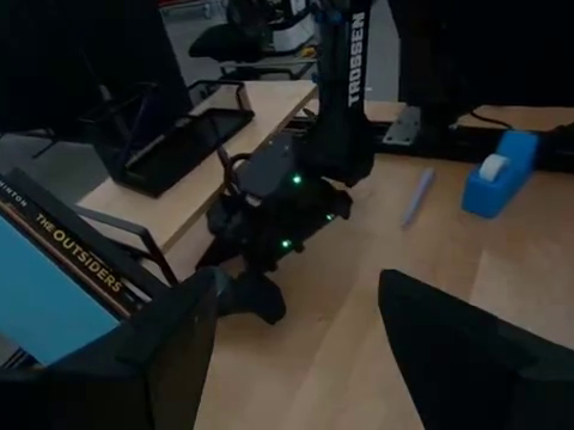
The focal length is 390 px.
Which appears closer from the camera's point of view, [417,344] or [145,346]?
[145,346]

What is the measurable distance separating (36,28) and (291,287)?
96.25 inches

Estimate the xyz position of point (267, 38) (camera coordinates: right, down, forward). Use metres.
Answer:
(-0.141, -1.231, 2.698)

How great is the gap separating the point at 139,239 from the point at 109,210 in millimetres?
127

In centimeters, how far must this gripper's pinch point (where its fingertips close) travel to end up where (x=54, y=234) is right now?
31.3

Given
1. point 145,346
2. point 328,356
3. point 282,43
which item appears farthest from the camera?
point 282,43

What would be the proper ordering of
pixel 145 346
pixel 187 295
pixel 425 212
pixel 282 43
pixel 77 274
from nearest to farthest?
1. pixel 145 346
2. pixel 187 295
3. pixel 77 274
4. pixel 425 212
5. pixel 282 43

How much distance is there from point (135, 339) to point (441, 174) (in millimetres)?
623

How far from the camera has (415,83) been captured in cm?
58.2

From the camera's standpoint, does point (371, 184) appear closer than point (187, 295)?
No

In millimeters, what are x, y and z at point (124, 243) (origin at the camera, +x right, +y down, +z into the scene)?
(-170, 29, 394)

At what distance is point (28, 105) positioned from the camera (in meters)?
2.687

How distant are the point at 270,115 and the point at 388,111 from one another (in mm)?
307

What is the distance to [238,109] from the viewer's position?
58.9 cm

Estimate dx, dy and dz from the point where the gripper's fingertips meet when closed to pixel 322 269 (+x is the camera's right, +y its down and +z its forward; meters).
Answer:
(0.044, 0.053, 0.416)

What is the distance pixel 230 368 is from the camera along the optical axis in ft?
1.449

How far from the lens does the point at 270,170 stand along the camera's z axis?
40.0 centimetres

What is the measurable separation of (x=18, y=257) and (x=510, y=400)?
0.386 metres

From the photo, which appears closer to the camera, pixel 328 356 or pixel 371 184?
pixel 328 356

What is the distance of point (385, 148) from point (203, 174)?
0.344 meters

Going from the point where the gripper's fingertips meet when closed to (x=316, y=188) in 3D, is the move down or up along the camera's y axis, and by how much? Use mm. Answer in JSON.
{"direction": "up", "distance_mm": 49}

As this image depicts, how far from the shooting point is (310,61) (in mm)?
2859

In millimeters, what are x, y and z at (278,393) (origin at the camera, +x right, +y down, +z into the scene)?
(-10, 191, 410)

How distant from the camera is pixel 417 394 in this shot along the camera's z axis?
88 millimetres

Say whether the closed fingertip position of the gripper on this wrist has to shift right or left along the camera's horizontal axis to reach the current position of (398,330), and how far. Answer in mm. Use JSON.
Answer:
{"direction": "right", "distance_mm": 24}

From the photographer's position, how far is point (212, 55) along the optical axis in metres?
2.505

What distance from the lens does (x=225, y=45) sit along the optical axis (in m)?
2.456
